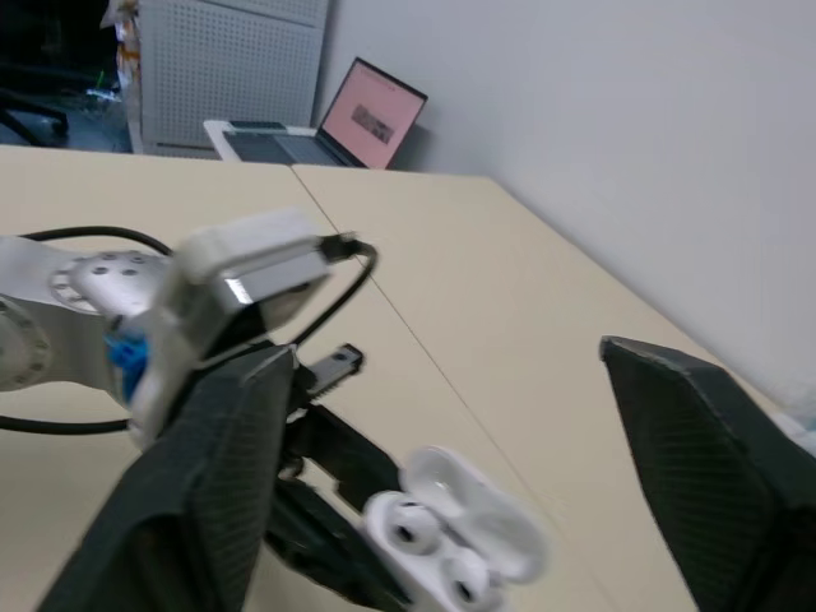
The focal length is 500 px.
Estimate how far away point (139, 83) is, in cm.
125.0
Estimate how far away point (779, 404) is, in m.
0.591
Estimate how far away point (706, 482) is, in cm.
6.8
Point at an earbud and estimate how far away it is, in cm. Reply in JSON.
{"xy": [415, 529], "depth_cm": 15.6}
